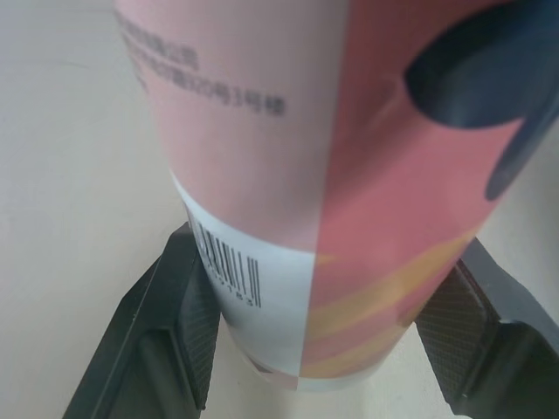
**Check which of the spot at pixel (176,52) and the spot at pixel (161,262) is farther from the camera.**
the spot at pixel (161,262)

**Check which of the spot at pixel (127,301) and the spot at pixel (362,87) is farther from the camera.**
the spot at pixel (127,301)

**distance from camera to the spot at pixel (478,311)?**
2.4 inches

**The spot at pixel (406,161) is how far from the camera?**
1.8 inches

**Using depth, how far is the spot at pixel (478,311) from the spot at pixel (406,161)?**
1.3 inches

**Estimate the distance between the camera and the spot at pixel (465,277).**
2.5 inches

